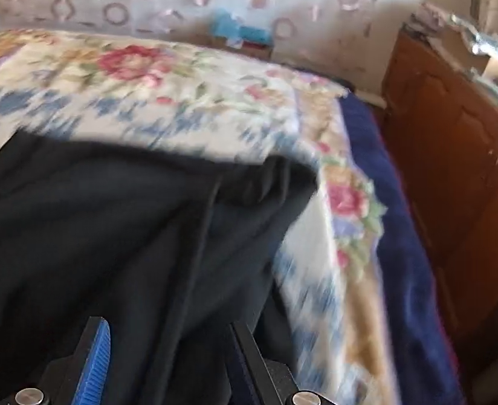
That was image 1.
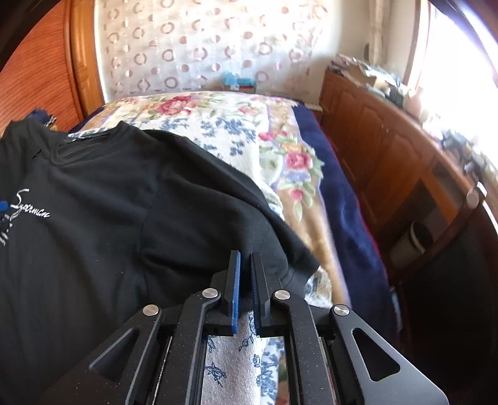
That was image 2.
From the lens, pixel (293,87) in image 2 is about 64 in away.
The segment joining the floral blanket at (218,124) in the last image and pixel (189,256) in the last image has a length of 9 in.
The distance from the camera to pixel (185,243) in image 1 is 7 in.
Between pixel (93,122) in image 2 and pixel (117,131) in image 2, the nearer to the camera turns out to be pixel (117,131) in image 2.
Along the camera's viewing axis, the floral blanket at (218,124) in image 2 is 11 in out.
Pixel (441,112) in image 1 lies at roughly 57 in from the camera.
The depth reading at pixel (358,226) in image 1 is 30 in.
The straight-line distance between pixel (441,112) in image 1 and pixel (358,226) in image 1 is 41 in.
